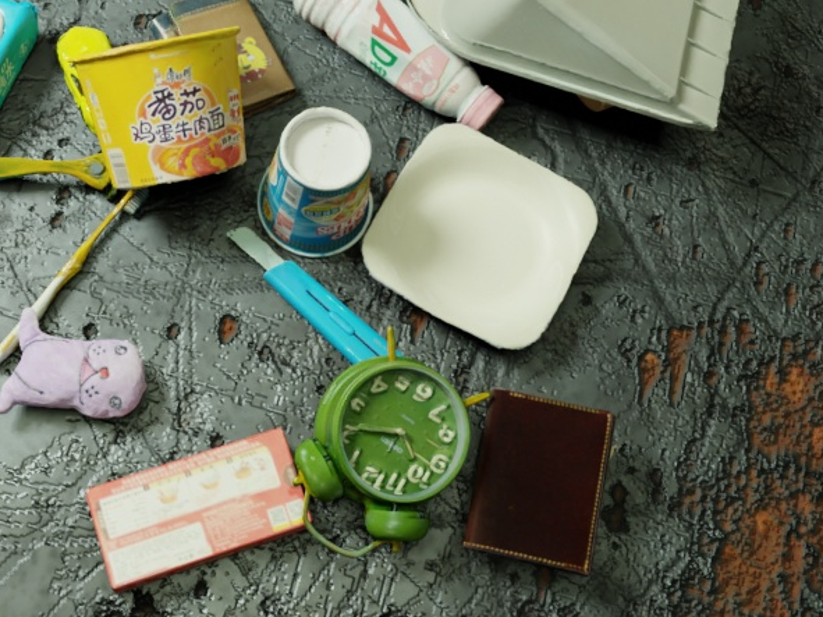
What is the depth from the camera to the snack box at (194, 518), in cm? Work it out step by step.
Edge pixels: (97, 540), (296, 474)
Actual span across the line of sight ≈ 15.4 cm
Span in pixels = √((296 - 97)² + (540 - 474)²) = 210 px
Focal length ≈ 1280 px
Depth = focal length × actual span / span in pixels = 1280 × 15.4 / 210 = 93.9 cm
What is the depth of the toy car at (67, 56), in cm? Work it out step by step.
Edge pixels: (104, 32), (88, 127)
Actual span across the line of sight ≈ 8.2 cm
Span in pixels = √((104 - 88)² + (127 - 32)²) = 96 px
Depth = focal length × actual span / span in pixels = 1280 × 8.2 / 96 = 109.3 cm
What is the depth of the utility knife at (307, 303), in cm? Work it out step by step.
Edge pixels: (228, 232), (375, 356)
Actual span across the line of sight ≈ 15.4 cm
Span in pixels = √((375 - 228)² + (356 - 232)²) = 192 px
Depth = focal length × actual span / span in pixels = 1280 × 15.4 / 192 = 102.7 cm
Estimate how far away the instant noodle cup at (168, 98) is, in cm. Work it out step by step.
Edge pixels: (86, 115), (240, 89)
Actual span across the line of sight ≈ 12.3 cm
Span in pixels = √((240 - 86)² + (115 - 89)²) = 156 px
Depth = focal length × actual span / span in pixels = 1280 × 12.3 / 156 = 100.9 cm
